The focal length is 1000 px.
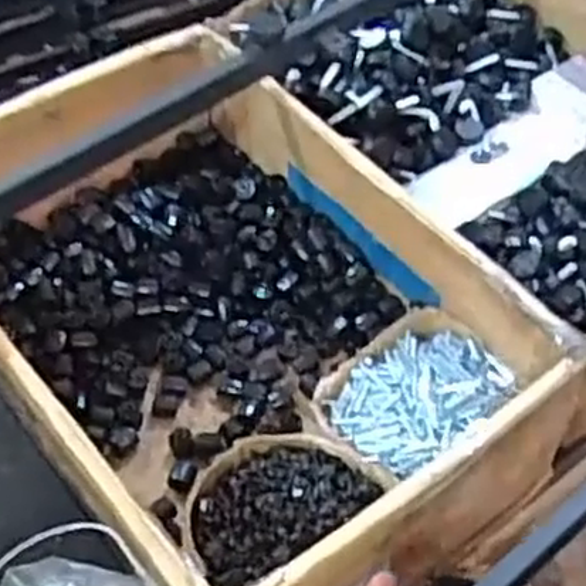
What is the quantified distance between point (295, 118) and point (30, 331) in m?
0.306

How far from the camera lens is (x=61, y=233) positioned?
38.46 inches

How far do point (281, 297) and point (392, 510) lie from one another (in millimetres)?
331

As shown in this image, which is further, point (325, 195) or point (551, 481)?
point (325, 195)

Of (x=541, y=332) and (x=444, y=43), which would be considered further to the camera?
(x=444, y=43)

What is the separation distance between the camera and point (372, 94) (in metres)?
0.977

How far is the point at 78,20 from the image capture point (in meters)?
1.638

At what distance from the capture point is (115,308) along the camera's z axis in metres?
0.929

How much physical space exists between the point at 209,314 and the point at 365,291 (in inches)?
5.81

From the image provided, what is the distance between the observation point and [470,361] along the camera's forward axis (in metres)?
0.823

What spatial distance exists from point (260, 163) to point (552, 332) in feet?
1.329

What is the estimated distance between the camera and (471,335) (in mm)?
839

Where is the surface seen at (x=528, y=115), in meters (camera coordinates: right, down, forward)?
(0.241, -0.182, 1.010)

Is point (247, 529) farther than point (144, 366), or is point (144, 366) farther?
point (144, 366)

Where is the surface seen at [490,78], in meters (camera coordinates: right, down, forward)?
(0.204, -0.222, 1.022)

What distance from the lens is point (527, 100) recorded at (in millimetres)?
1026

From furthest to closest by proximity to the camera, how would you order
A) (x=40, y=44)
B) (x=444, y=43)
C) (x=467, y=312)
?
(x=40, y=44) > (x=444, y=43) > (x=467, y=312)

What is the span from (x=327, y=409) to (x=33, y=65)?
1132 millimetres

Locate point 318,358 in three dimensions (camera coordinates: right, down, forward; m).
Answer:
(0.024, 0.060, 0.921)

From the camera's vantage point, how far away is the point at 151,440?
87.6 cm

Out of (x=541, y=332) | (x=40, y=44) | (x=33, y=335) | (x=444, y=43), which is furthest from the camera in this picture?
(x=40, y=44)

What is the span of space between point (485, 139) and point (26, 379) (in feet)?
1.691

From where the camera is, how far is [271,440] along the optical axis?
0.793 metres
